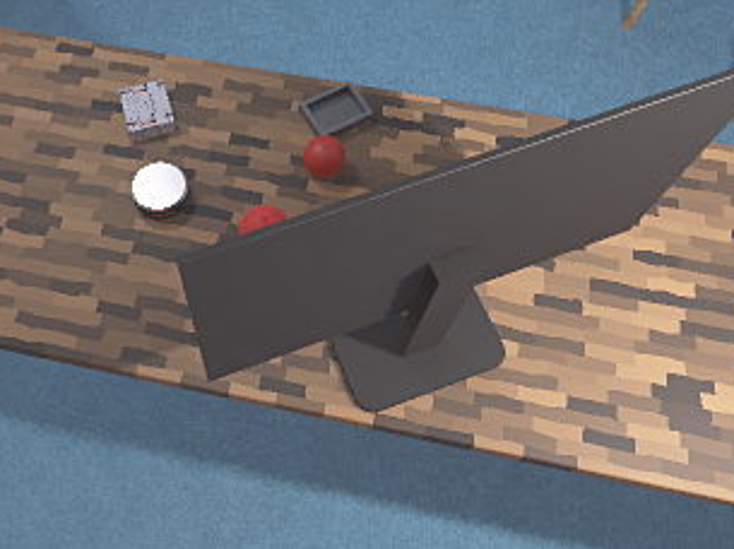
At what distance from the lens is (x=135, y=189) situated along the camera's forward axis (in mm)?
1146

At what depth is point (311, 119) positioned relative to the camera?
1240mm

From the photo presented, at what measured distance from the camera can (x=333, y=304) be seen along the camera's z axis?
0.881 meters

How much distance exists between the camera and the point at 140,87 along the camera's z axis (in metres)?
1.222

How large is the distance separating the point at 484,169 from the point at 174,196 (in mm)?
579

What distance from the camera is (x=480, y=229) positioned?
85.5cm

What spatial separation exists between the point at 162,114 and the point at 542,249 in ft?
1.972

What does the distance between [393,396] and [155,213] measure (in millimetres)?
425

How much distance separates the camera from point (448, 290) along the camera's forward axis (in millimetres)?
910

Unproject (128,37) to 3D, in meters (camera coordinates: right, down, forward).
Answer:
(-0.695, -0.696, 2.242)

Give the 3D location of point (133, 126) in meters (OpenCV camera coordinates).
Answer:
(-0.360, -0.228, 1.194)

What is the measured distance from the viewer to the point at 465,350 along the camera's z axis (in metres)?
1.135

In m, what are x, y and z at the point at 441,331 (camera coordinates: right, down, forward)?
(0.093, 0.071, 1.069)

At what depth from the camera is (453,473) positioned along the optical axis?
1.873 m

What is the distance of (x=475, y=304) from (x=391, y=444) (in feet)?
2.626

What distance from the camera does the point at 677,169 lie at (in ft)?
3.093
